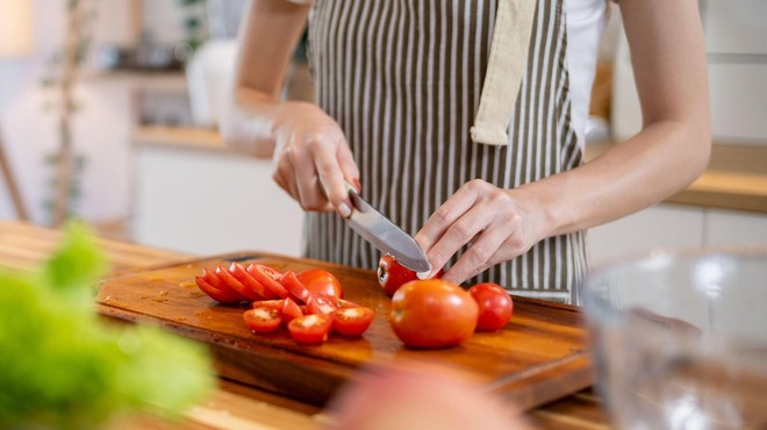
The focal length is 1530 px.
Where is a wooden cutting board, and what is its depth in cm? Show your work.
Position in the image: (323, 367)
Endpoints: (97, 305), (588, 364)
Apparent span = √((588 − 97)² + (364 − 305)²) = 495 px
Actual span ≈ 37.4 cm
Distance = focal length × actual span / apparent span = 1530 × 37.4 / 495 = 115.6 cm
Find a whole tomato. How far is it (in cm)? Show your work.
Position in the image: (432, 314)
Endpoints: (389, 314), (477, 315)
Apparent span = √((477 − 389)² + (315 − 314)²) = 88 px
Actual span ≈ 6.5 cm
Distance = focal length × actual span / apparent span = 1530 × 6.5 / 88 = 113.0 cm
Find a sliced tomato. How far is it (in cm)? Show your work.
Position in the image: (235, 284)
Endpoints: (216, 269), (259, 299)
Apparent span = √((259 − 216)² + (299 − 269)²) = 52 px
Actual span ≈ 4.4 cm
Distance = focal length × actual span / apparent span = 1530 × 4.4 / 52 = 129.5 cm
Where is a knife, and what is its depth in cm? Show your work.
Position in the image: (385, 234)
Endpoints: (346, 188), (428, 272)
Apparent span = √((428 − 346)² + (272 − 188)²) = 117 px
Actual span ≈ 10.1 cm
Distance = focal length × actual span / apparent span = 1530 × 10.1 / 117 = 132.1 cm
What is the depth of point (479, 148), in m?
1.462
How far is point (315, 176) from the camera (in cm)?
139.1
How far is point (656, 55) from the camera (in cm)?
138.3
